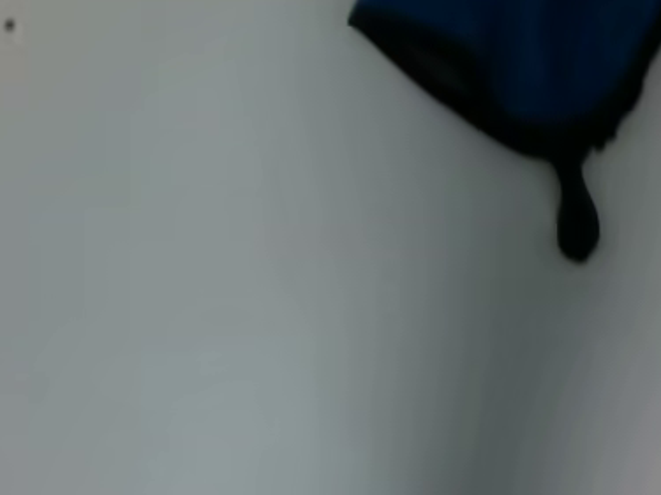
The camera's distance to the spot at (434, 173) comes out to 0.410 m.
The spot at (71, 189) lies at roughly 0.406 m from the camera.
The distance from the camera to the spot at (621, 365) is 0.430 m.
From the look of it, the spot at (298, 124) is 0.404 m from the camera.
